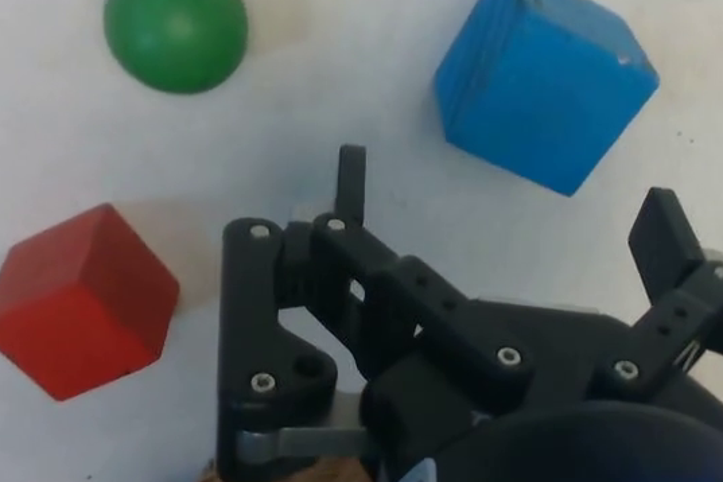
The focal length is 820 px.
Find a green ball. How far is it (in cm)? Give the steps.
Pixel: (174, 14)
Opposite edges: (105, 27), (247, 27)
Span in pixels = 247 − 105 = 142 px
Real span ≈ 4.2 cm
Distance = focal length × real span / span in pixels = 820 × 4.2 / 142 = 24.3 cm
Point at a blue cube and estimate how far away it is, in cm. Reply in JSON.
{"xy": [544, 76], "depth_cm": 24.6}
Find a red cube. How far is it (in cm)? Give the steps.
Pixel: (77, 310)
Opposite edges: (15, 363), (148, 247)
Span in pixels = √((148 − 15)² + (363 − 247)²) = 176 px
Real span ≈ 6.8 cm
Distance = focal length × real span / span in pixels = 820 × 6.8 / 176 = 31.7 cm
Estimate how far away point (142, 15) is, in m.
0.242
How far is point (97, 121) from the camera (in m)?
0.308
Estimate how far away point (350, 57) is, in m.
0.296
